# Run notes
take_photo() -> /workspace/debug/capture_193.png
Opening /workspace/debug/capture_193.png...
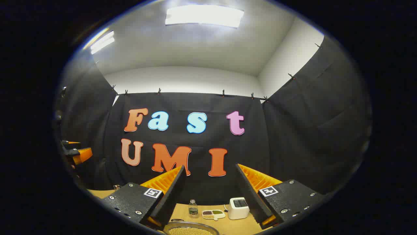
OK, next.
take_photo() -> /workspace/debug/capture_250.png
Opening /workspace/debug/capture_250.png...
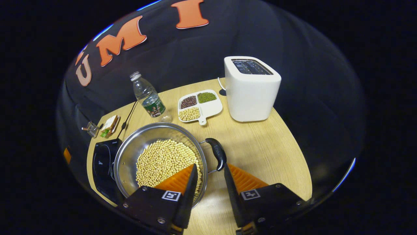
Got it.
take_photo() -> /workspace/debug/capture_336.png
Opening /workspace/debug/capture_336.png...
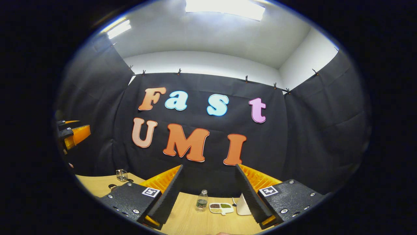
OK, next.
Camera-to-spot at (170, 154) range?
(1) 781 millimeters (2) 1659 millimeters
(1) 781 millimeters
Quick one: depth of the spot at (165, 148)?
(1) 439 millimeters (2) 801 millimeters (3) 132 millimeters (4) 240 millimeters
(2) 801 millimeters
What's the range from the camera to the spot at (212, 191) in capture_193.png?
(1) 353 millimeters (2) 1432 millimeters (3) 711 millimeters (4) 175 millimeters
(3) 711 millimeters
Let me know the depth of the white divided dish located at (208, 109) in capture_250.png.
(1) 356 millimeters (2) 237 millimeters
(1) 356 millimeters
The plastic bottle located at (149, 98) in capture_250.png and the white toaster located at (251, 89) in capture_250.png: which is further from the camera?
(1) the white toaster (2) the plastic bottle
(2) the plastic bottle
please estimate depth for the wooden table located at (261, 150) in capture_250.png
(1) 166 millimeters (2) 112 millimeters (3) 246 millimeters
(3) 246 millimeters
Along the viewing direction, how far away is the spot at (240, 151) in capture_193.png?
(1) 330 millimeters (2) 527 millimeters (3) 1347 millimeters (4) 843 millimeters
(4) 843 millimeters
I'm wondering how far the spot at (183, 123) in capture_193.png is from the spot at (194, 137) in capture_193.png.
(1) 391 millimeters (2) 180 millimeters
(2) 180 millimeters
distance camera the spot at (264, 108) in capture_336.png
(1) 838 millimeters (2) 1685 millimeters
(1) 838 millimeters
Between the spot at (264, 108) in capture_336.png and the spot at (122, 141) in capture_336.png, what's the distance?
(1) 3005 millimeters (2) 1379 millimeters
(2) 1379 millimeters
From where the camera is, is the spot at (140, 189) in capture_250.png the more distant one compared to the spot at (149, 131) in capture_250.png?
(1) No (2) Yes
(1) No
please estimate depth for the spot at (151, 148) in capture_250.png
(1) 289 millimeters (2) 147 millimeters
(1) 289 millimeters
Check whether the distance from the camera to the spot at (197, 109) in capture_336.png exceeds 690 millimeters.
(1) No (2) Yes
(2) Yes
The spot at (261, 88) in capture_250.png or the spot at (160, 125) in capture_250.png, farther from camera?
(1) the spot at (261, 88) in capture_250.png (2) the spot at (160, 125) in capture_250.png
(2) the spot at (160, 125) in capture_250.png
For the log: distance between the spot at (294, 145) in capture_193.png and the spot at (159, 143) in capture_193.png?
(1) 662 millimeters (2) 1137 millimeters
(2) 1137 millimeters
